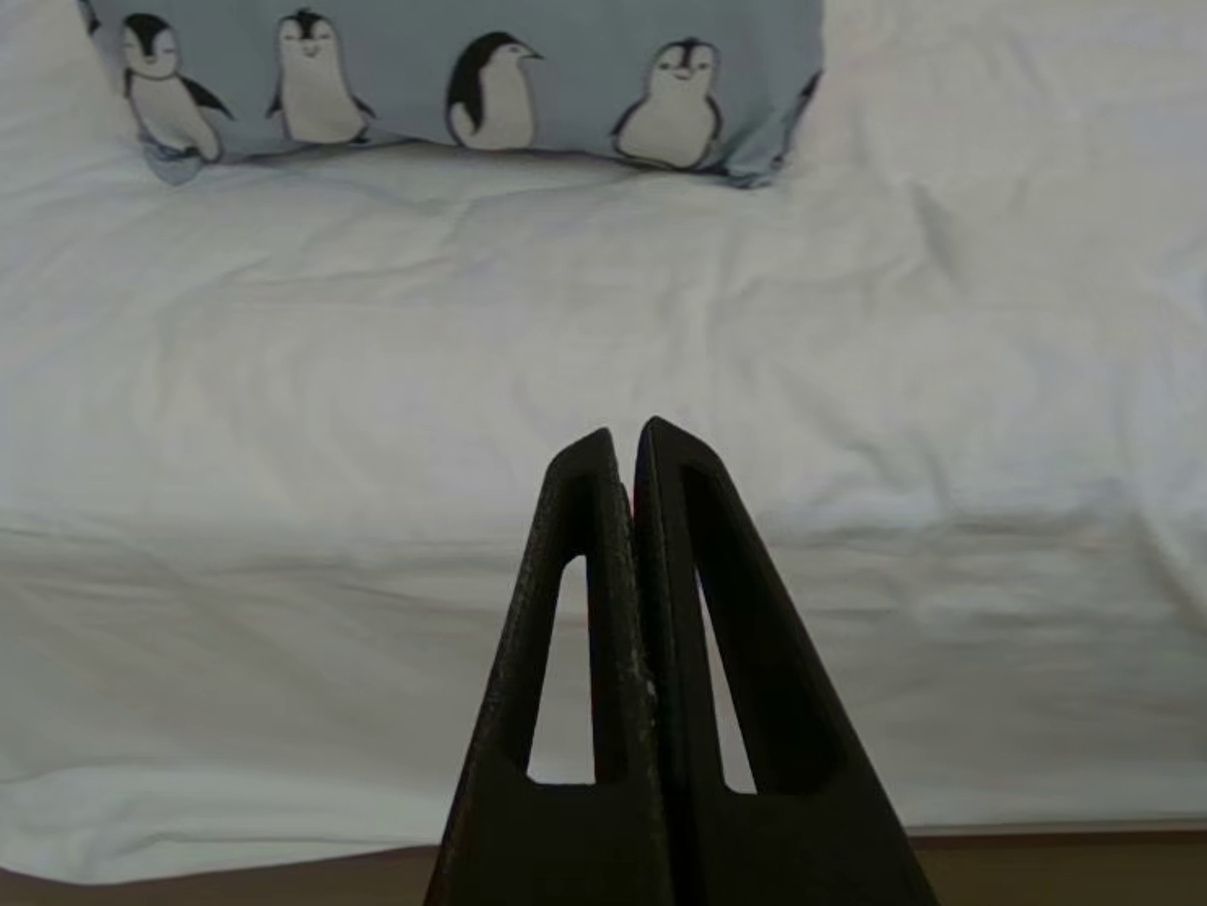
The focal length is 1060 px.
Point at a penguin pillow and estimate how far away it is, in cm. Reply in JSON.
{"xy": [601, 33], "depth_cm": 63.2}
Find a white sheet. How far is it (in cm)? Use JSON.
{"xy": [15, 484], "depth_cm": 55.0}
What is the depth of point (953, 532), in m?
0.533
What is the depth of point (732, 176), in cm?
72.6
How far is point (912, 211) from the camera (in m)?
0.690
